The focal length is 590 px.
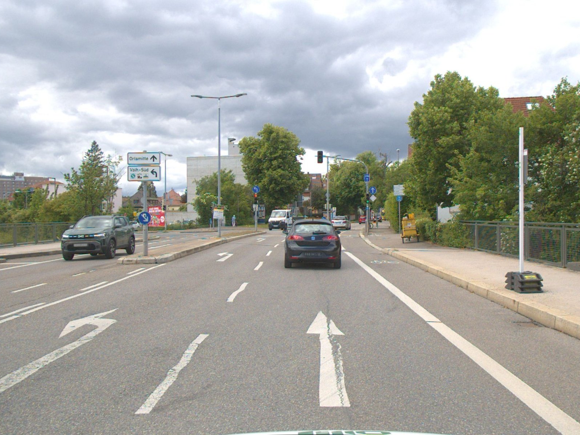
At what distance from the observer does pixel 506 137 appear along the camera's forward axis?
22.1 m

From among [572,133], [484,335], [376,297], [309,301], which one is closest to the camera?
[484,335]

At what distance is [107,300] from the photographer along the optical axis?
11.1m

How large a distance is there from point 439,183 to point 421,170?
152cm

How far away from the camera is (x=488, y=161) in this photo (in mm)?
26684

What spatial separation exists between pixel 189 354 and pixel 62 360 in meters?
1.34

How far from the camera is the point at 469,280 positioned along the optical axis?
13127 mm

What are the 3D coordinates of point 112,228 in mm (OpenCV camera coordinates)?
(-6997, 419, 23401)

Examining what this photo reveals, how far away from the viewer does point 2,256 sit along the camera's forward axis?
2478 cm

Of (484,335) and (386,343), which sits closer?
(386,343)

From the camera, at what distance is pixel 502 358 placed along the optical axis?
651cm

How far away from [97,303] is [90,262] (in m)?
11.5

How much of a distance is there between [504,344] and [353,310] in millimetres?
3159

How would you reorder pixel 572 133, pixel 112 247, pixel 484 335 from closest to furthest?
pixel 484 335
pixel 572 133
pixel 112 247

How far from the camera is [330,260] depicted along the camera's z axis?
1640cm

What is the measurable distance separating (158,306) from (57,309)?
167cm

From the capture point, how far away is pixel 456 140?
2633cm

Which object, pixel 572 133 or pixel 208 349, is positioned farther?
pixel 572 133

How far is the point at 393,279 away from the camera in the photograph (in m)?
15.0

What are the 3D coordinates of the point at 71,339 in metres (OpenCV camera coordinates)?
(-2.74, 1.46, 7.49)

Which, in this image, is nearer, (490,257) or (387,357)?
(387,357)

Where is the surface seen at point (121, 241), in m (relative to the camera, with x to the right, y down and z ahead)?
(-6.72, 0.91, 23.63)

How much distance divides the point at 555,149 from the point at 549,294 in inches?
445
